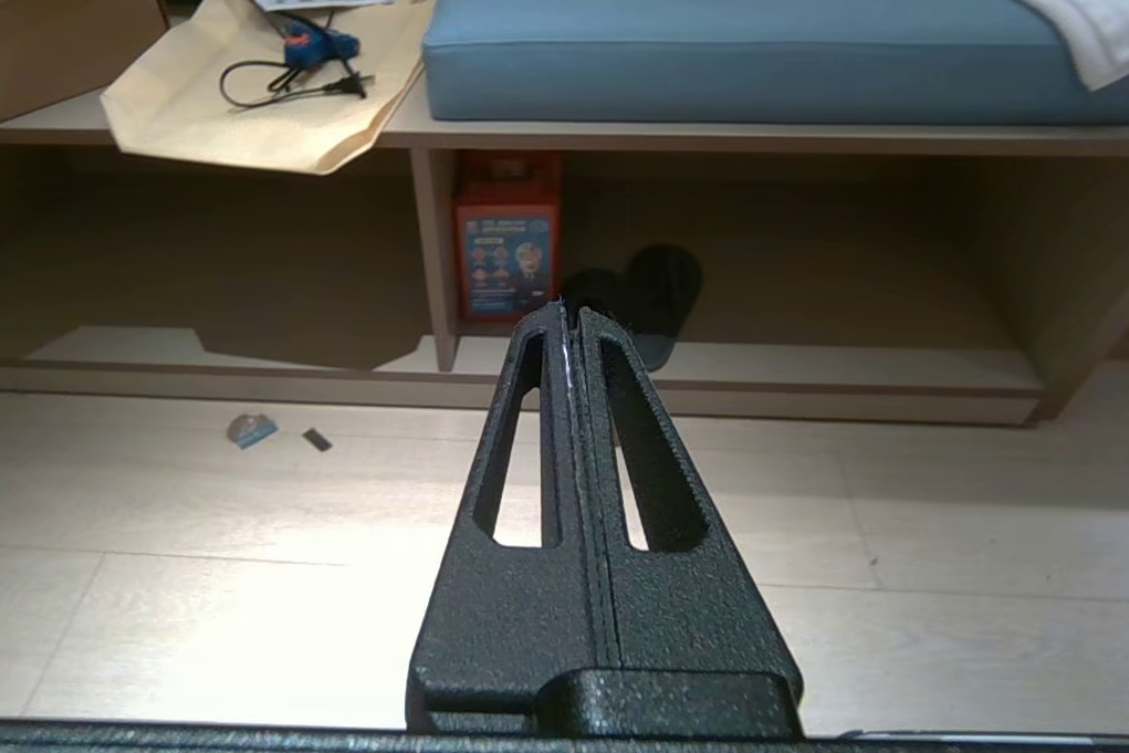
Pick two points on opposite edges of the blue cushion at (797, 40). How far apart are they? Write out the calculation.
Real span: about 60.3 cm
Edges: (425, 40), (1062, 40)
Span in the image = 1062 - 425 = 637 px
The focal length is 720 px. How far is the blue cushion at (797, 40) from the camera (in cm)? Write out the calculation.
Distance from the camera = focal length * real span / span in the image = 720 * 60.3 / 637 = 68.2 cm
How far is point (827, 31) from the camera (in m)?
0.689
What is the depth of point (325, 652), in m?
0.801
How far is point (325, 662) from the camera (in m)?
0.793
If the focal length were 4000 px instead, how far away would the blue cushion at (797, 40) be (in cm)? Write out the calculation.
Distance from the camera = focal length * real span / span in the image = 4000 * 60.3 / 637 = 378.6 cm
